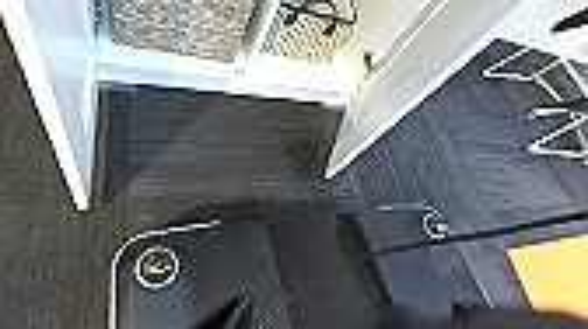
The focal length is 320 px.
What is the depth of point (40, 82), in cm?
33.1
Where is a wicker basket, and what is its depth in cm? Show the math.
Pixel: (187, 26)
Edge pixels: (113, 31), (243, 31)
Span in pixels = 243 - 113 = 130 px
Physical span ≈ 30.9 cm
Depth = focal length × physical span / span in pixels = 320 × 30.9 / 130 = 76.1 cm
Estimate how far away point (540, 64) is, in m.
2.059
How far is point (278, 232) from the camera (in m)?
0.583
